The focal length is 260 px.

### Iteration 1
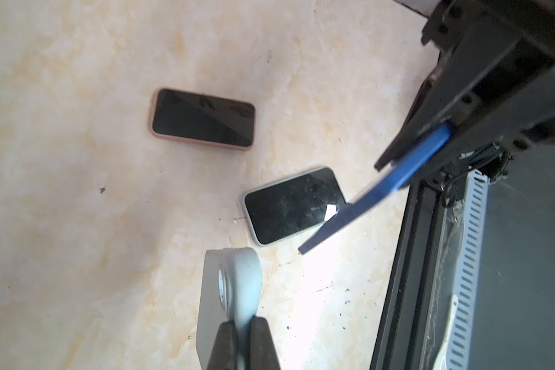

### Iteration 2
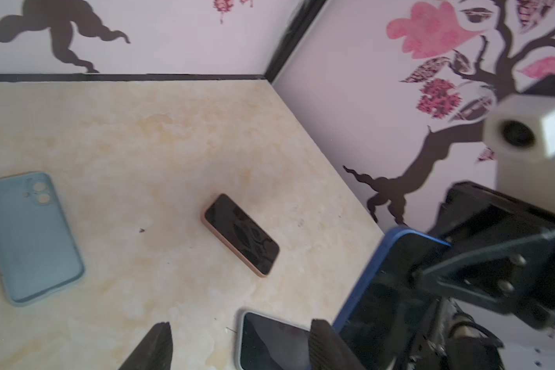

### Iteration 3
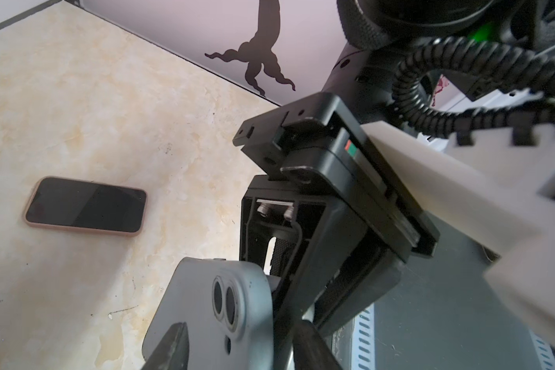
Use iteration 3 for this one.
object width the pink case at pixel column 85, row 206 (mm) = 70
